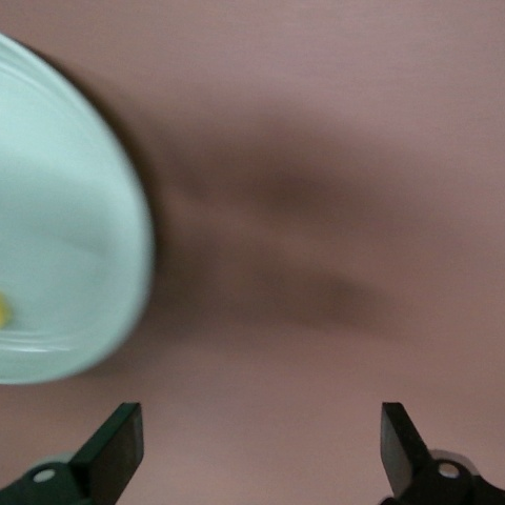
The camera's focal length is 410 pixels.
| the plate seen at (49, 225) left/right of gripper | Left. |
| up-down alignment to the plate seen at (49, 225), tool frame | Up 7 centimeters. |
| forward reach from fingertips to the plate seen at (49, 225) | 7 centimeters. |
